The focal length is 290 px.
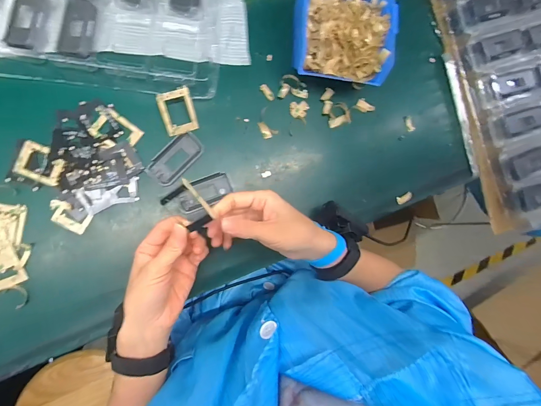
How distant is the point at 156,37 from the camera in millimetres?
380

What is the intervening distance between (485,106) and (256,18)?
373 mm

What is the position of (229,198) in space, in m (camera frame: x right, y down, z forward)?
(-0.046, -0.004, 0.318)

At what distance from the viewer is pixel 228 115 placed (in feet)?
1.32

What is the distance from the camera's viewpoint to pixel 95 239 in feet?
1.18

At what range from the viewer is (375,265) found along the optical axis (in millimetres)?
410

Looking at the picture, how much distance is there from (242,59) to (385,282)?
14.36 inches

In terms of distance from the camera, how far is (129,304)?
0.28 metres

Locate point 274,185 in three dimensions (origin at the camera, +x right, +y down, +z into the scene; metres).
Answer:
(0.004, -0.024, 0.417)

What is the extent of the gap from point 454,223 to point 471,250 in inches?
6.64

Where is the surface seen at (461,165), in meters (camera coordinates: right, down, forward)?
(0.308, -0.060, 0.498)

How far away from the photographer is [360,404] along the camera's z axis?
8.82 inches

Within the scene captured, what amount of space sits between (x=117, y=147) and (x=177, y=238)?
16.4cm

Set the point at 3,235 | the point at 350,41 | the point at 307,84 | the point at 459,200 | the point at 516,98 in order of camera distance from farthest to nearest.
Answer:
the point at 459,200 → the point at 516,98 → the point at 307,84 → the point at 350,41 → the point at 3,235

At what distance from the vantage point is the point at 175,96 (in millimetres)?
365

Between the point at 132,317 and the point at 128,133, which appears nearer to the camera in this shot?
the point at 132,317

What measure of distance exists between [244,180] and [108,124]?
7.36 inches

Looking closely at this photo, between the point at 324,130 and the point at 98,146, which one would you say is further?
the point at 324,130

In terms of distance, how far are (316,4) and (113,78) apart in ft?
0.92

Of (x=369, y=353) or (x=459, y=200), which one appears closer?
(x=369, y=353)

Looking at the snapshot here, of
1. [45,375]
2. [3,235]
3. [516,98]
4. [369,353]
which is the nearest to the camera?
[369,353]

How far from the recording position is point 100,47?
35.6cm

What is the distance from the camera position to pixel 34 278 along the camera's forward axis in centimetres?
34.0
